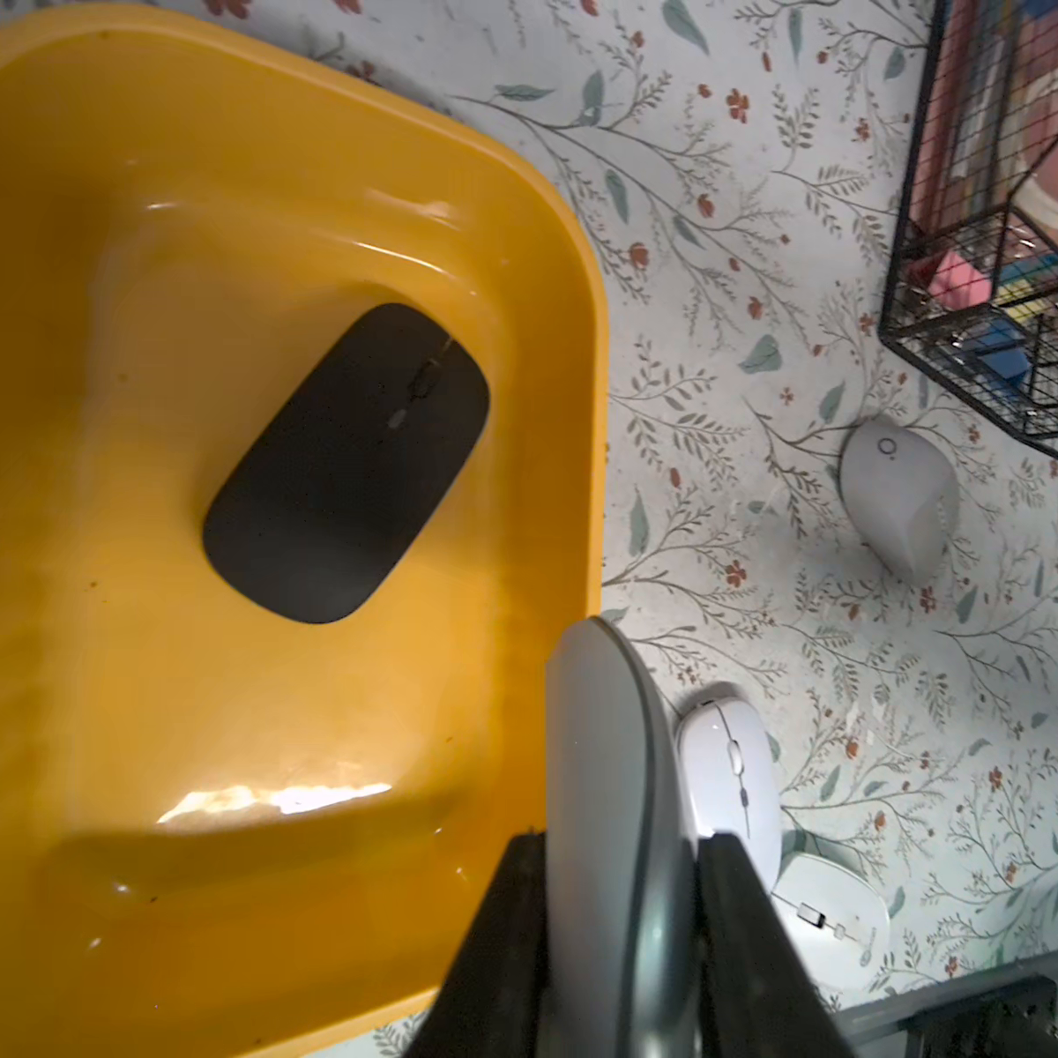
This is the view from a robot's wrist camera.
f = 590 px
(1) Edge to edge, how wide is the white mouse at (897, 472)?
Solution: 7.9 centimeters
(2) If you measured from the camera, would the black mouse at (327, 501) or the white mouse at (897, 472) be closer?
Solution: The black mouse
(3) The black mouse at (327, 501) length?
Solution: 10.7 centimeters
